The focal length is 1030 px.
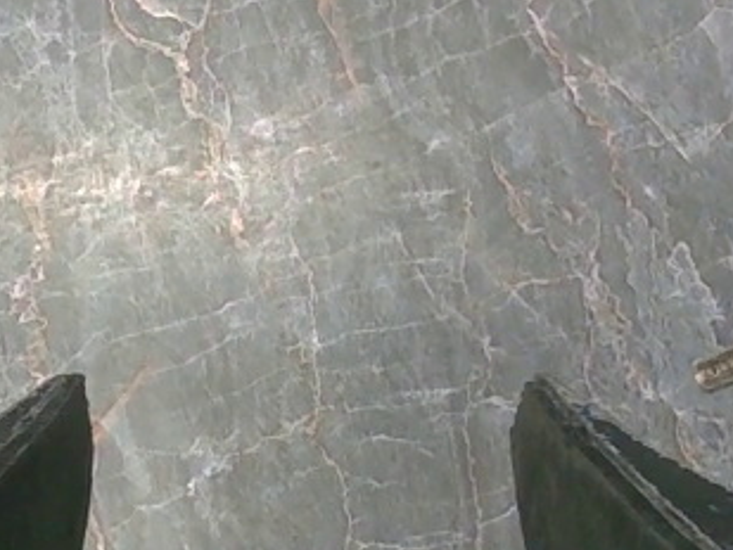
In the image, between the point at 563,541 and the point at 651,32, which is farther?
the point at 651,32

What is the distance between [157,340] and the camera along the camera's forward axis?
0.790ft

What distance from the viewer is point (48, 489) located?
0.400 ft

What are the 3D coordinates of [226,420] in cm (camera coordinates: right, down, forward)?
(-3.3, 3.4, 23.8)

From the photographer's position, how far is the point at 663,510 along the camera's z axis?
0.10 metres

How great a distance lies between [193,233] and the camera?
0.25 metres

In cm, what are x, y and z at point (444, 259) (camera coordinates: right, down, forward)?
(1.8, -0.4, 24.5)

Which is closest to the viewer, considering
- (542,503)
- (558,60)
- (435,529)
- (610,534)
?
(610,534)

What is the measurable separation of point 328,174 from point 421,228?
26 millimetres

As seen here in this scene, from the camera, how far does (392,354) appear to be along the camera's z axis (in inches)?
9.49

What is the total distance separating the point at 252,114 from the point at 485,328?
7.7 cm

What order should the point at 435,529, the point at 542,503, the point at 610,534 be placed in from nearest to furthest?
1. the point at 610,534
2. the point at 542,503
3. the point at 435,529

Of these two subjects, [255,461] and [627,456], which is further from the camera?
[255,461]

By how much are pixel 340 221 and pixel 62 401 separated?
0.405 ft

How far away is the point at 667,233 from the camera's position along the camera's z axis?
24.7 centimetres

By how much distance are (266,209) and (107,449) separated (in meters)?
0.07

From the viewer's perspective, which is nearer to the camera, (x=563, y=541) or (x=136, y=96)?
(x=563, y=541)

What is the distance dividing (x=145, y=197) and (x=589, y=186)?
4.21 inches

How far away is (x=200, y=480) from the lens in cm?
23.5

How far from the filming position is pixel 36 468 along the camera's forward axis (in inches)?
4.53

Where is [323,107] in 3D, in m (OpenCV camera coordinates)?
(-0.011, -0.041, 0.252)

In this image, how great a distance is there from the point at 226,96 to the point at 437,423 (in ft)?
0.31

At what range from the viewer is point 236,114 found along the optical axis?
25.1 centimetres
